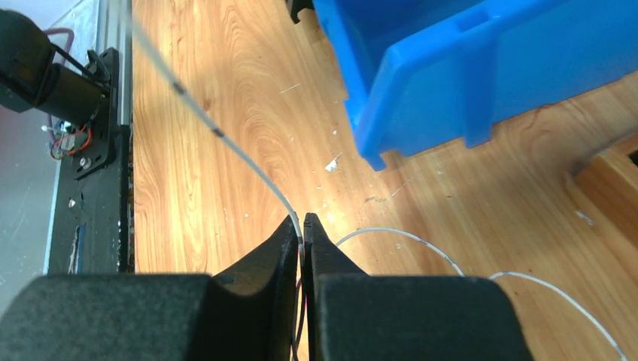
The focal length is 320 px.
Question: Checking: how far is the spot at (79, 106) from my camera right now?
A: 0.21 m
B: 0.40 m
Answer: B: 0.40 m

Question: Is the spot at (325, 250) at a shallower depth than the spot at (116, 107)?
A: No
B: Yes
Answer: B: Yes

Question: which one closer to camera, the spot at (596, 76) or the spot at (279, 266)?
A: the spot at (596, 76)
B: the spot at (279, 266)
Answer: B: the spot at (279, 266)

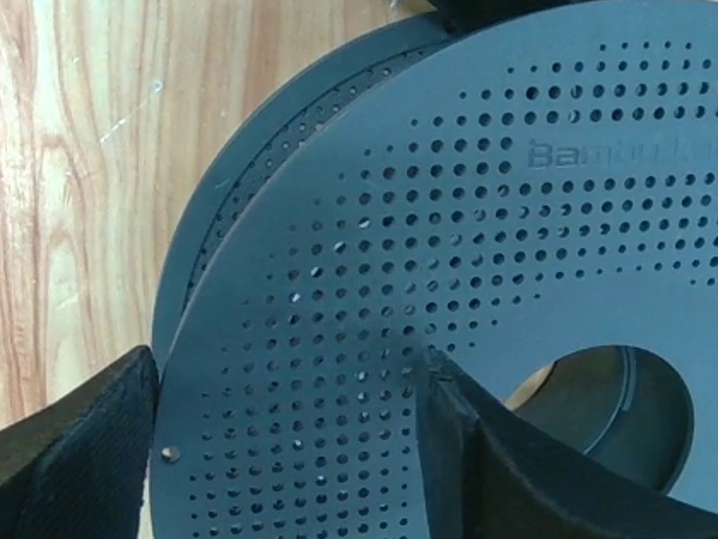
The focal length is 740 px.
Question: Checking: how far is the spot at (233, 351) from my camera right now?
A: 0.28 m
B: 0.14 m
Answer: B: 0.14 m

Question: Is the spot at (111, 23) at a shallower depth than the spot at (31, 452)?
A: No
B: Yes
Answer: A: No

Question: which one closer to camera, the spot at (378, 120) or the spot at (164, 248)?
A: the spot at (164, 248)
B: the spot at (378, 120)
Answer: B: the spot at (378, 120)

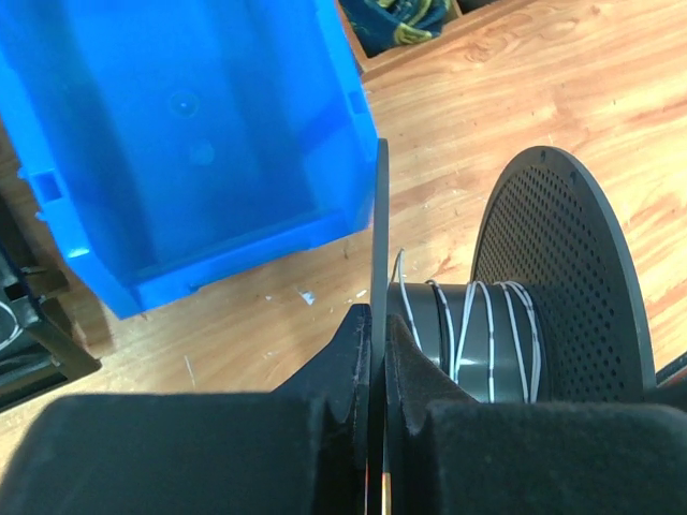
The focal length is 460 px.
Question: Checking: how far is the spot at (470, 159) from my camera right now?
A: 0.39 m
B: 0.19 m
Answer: A: 0.39 m

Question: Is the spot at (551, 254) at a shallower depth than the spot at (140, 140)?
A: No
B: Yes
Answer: B: Yes

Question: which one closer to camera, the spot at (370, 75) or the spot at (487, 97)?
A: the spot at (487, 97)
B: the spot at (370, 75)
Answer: B: the spot at (370, 75)

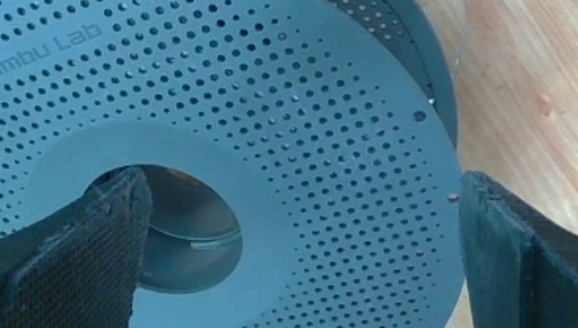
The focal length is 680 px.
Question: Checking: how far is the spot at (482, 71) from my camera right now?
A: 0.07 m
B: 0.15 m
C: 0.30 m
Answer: C: 0.30 m

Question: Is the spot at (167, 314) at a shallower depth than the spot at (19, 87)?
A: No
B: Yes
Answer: A: No

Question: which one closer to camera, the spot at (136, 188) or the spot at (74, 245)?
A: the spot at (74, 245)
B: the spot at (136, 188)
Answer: A: the spot at (74, 245)

